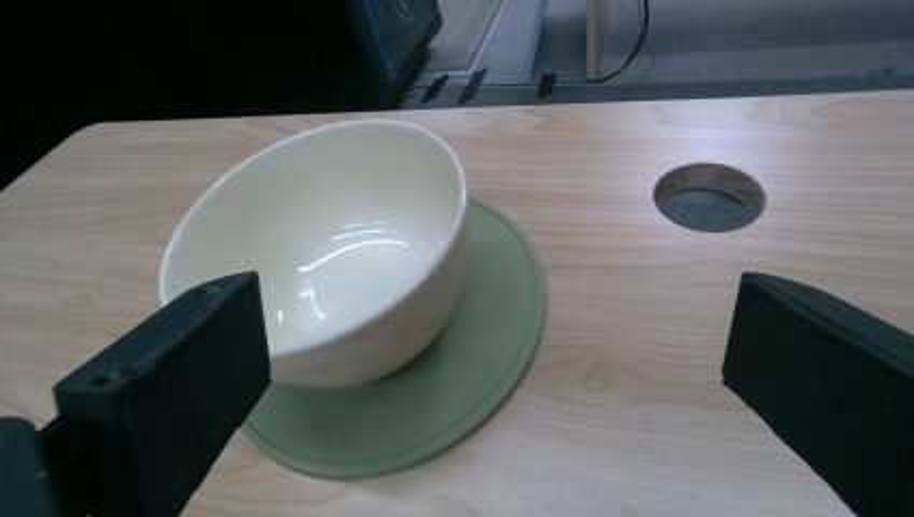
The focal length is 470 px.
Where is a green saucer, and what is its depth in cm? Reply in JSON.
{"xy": [361, 431], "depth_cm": 18.8}
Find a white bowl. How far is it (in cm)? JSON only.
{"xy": [335, 214], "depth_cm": 24.1}
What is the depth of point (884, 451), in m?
0.062
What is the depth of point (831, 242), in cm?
19.9
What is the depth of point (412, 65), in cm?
161.9
